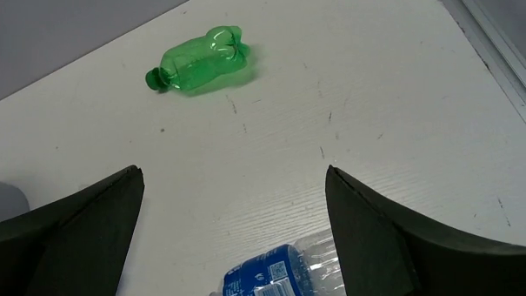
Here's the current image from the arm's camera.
Measured from the camera, the blue-labelled bottle at (291,284) is 286 millimeters away.
Depth-wise, along the approach, the green bottle at (196,62) lies in front of the fingers by 269 millimeters.
In this image, the depth of the dark blue label at (262,295) is roughly 292 millimeters.
With the gripper as reference, the green bottle at (196,62) sits to the left.
